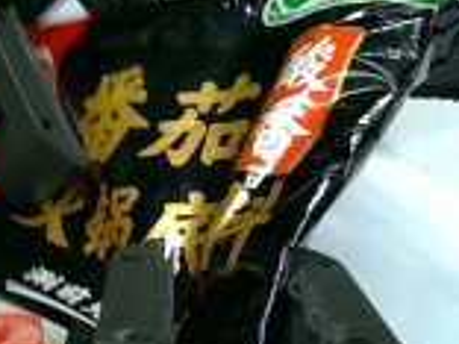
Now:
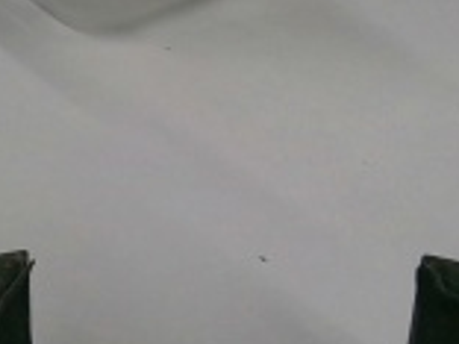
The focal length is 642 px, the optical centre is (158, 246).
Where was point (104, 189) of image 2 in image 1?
hidden
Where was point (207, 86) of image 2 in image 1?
out of view
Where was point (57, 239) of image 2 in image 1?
out of view
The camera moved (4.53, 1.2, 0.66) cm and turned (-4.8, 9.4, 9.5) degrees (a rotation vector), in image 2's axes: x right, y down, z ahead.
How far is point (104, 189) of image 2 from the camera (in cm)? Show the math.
In image 1: hidden, so can't triangulate
Estimated depth ~ 18.1 cm
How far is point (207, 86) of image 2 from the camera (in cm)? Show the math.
In image 1: out of view, so can't triangulate
Estimated depth ~ 21.9 cm
